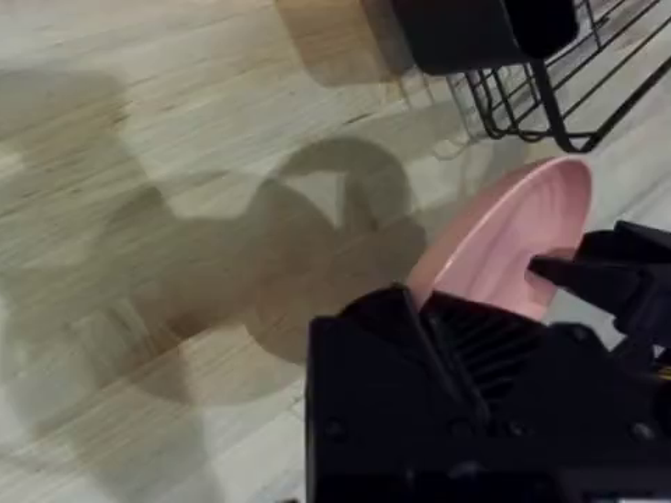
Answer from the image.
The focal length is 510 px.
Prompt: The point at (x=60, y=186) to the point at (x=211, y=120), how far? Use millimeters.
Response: Around 102 mm, point to point.

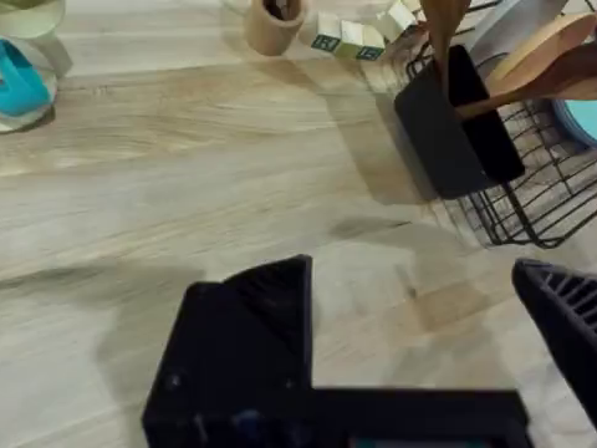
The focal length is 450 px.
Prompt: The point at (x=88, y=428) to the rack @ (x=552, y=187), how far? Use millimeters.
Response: Around 667 mm, point to point.

